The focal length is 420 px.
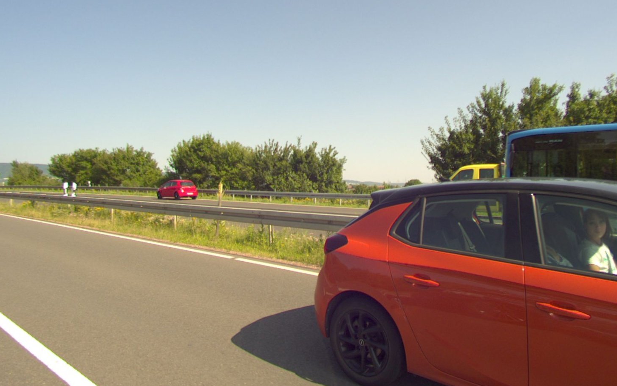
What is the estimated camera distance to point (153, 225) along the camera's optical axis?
517 inches

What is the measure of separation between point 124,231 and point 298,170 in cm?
2314

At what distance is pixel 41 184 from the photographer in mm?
70198

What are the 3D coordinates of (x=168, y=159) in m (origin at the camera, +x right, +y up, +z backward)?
(-14.84, 3.51, -45.06)

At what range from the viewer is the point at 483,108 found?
24.3 m

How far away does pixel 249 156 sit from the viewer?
121 feet

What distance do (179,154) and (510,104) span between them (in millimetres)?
31698

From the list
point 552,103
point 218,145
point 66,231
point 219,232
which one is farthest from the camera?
point 218,145

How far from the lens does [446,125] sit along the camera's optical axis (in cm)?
2592

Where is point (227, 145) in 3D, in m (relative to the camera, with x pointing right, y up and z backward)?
(-7.56, 4.35, -39.42)

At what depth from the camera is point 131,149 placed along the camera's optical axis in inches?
2140

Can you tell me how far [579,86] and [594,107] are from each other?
4.43ft

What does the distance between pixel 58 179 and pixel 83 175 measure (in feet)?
23.8

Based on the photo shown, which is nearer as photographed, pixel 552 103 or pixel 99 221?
pixel 99 221

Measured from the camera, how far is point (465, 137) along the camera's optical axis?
24.4 m

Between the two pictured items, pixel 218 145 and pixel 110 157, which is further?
pixel 110 157

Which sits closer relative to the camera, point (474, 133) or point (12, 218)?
point (12, 218)

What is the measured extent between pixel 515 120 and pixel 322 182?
49.7ft

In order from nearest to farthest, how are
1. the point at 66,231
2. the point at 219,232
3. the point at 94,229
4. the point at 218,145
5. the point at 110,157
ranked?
1. the point at 219,232
2. the point at 66,231
3. the point at 94,229
4. the point at 218,145
5. the point at 110,157

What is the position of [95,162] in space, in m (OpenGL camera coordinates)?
(-27.70, 3.87, -55.24)

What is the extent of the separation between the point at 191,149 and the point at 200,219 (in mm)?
32754

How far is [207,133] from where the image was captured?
41373 millimetres

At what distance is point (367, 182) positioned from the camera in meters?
3.89
